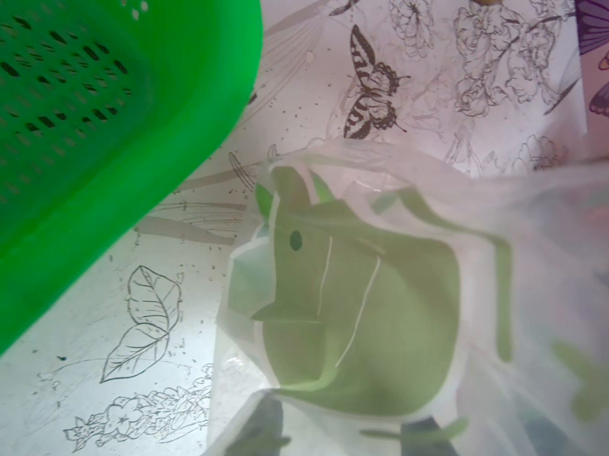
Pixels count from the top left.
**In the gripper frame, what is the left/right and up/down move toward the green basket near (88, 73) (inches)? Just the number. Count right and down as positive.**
[-5.4, -3.4]

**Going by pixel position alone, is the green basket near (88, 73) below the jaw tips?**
no

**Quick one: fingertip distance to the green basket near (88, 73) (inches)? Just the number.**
8.0

